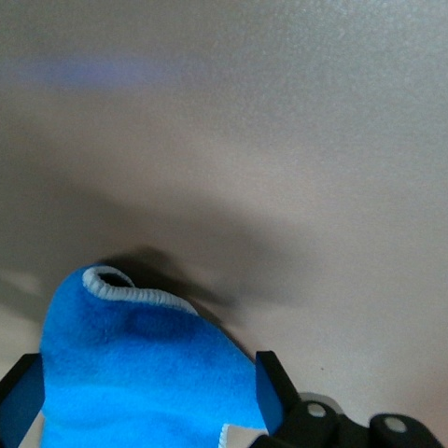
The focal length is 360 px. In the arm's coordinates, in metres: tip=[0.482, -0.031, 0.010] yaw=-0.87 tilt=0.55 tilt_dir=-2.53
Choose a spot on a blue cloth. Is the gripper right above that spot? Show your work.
Blue cloth: at (140, 373)
Spot straight below the gripper: (151, 356)
Offset right in the picture ≈ -0.002 m
Offset up in the picture ≈ 0.015 m, ignoring height (the point only appears below the landing spot because of the viewpoint)
Picture right, in the arm's axes = (cos(yaw), sin(yaw)) = (cos(-0.87), sin(-0.87)) = (0.645, -0.764)
Picture up, in the arm's axes = (-sin(yaw), cos(yaw)) = (0.764, 0.645)
Move = offset right * picture right + offset up * picture up = -0.002 * (0.645, -0.764) + 0.015 * (0.764, 0.645) = (0.010, 0.011) m
Goal = tip + move = (0.482, -0.031) + (0.010, 0.011) = (0.492, -0.020) m
Length of the move = sqrt(0.010^2 + 0.011^2) = 0.015 m
Lined up (within 0.02 m)? 0.015 < 0.02, so yes
